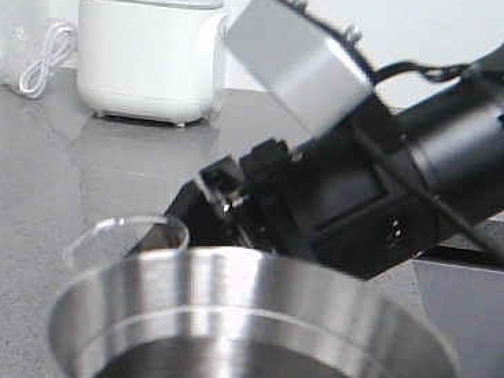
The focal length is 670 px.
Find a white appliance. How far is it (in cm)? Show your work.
Location: (149, 40)
Edge pixels: (78, 54), (223, 54)
Size in pixels = 223 − 78 = 145 px
Real size ≈ 20.5 cm
Distance = focal length × real size ÷ size in pixels = 670 × 20.5 ÷ 145 = 94.7 cm
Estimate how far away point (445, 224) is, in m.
0.275
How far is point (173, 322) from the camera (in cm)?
10.9
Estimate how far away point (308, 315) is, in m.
0.109
